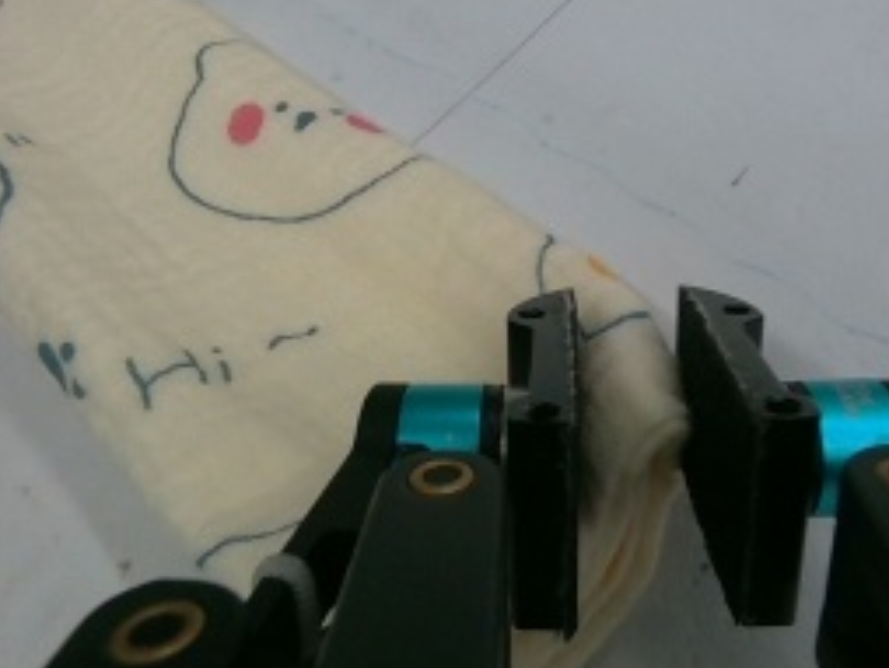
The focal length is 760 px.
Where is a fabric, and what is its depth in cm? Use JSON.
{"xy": [236, 260], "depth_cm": 11.4}
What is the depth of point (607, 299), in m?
0.097
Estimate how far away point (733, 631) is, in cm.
10.0
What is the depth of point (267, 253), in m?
0.114
